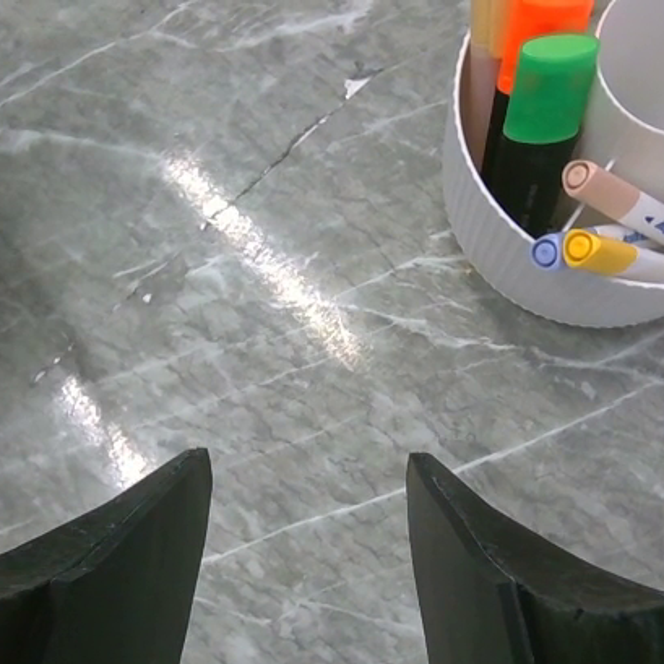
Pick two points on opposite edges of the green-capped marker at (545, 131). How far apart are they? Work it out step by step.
Physical size: about 2.7 cm
Endpoints: (505, 122), (575, 139)
Apparent size = sqrt((575 - 505)^2 + (139 - 122)^2) = 72 px
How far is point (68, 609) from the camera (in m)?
0.072
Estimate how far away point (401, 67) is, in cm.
34.5
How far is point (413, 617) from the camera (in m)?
0.308
